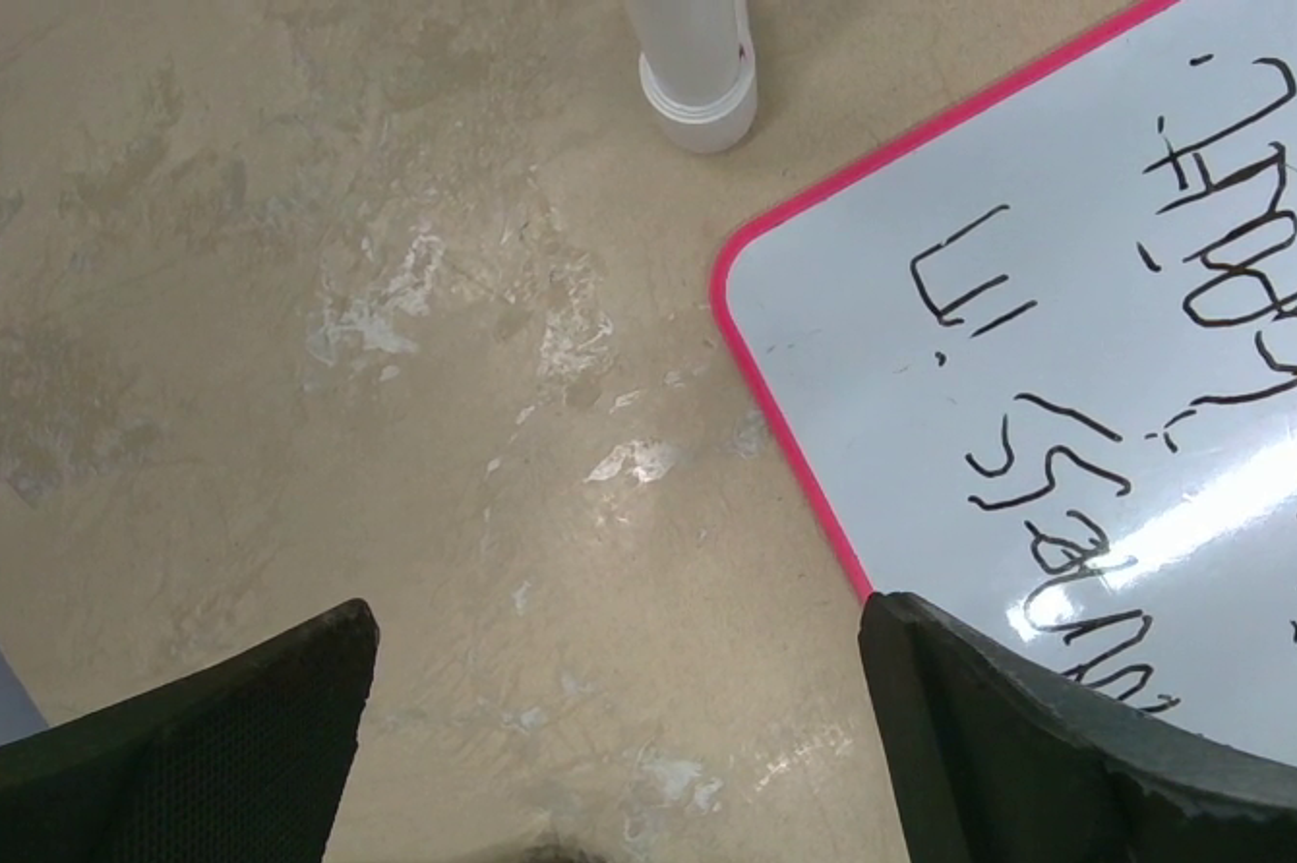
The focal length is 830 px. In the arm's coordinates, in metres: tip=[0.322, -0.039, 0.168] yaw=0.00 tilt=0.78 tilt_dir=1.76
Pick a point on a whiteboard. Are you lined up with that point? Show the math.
Whiteboard: at (1106, 327)
Going straight down, the gripper lands at: (728, 503)
Gap right in the picture ≈ 0.125 m
Gap up in the picture ≈ 0.062 m
Picture right, in the arm's axes = (cos(yaw), sin(yaw)) = (cos(0.00), sin(0.00)) = (1.000, 0.000)
Picture up, in the arm's axes = (-sin(yaw), cos(yaw)) = (0.000, 1.000)
Move = gap right · picture right + gap up · picture up = 0.125 · (1.000, 0.000) + 0.062 · (0.000, 1.000) = (0.125, 0.062) m
Goal = tip + move = (0.322, -0.039) + (0.125, 0.062) = (0.447, 0.023) m
Distance to move = √(0.125² + 0.062²) = 0.140 m
Lined up (within 0.02 m)? 0.140 ≥ 0.02, so no
